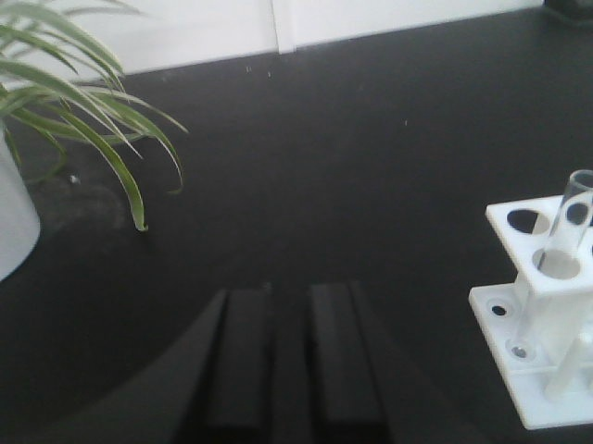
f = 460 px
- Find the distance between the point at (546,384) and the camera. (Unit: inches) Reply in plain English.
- The distance from the camera to the point at (546,384) is 11.2 inches.
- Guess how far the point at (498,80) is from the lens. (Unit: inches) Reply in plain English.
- Measured from the camera, the point at (498,80) is 23.2 inches away.
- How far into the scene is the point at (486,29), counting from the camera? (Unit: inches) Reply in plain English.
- Measured from the camera, the point at (486,29) is 27.9 inches away.
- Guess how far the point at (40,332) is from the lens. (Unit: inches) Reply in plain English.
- As far as I can tell, the point at (40,332) is 14.5 inches from the camera.
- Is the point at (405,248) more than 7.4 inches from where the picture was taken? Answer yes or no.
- yes
